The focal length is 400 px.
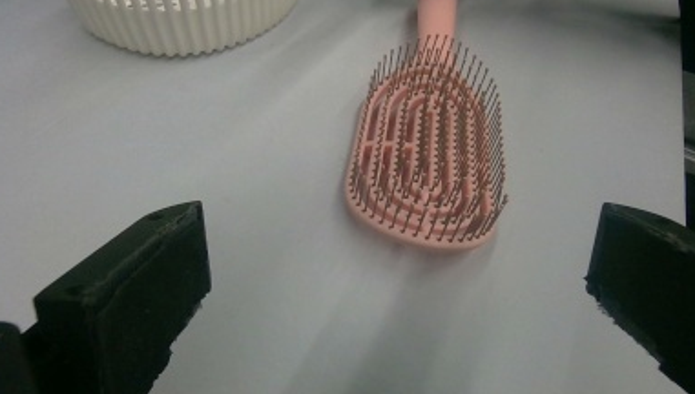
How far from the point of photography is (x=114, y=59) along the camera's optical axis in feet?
0.757

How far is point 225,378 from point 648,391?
0.160 m

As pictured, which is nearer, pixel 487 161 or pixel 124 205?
pixel 124 205

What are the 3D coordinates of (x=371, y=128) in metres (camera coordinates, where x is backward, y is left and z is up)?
(-0.213, -0.013, 0.037)

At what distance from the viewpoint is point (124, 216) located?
6.83 inches

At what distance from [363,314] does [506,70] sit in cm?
20.0

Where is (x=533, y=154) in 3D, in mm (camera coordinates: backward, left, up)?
(-219, -106, 24)

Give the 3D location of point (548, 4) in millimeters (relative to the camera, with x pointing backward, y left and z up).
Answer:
(-327, -172, 165)

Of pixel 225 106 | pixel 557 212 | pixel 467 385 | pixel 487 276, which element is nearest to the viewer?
pixel 467 385

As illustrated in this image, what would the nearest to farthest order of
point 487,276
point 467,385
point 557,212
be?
point 467,385
point 487,276
point 557,212

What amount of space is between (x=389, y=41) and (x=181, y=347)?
22.3cm

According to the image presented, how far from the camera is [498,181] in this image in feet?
0.661

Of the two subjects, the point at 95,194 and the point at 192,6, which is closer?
the point at 95,194

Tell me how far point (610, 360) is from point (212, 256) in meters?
0.166

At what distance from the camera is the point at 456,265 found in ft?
0.570

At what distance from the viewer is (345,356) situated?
0.483 ft

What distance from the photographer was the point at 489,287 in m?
0.169

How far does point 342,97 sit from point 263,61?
5.6 centimetres

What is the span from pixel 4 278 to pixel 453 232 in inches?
6.94

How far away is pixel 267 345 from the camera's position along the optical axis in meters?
0.147

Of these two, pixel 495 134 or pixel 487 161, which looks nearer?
pixel 487 161

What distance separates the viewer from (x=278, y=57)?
247 millimetres

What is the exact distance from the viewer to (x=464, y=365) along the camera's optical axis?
0.488ft
